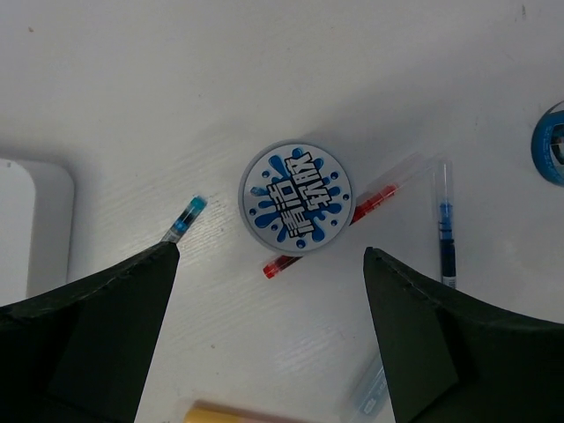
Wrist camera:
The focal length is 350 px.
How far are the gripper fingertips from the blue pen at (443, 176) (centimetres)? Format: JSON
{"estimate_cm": 16.6}
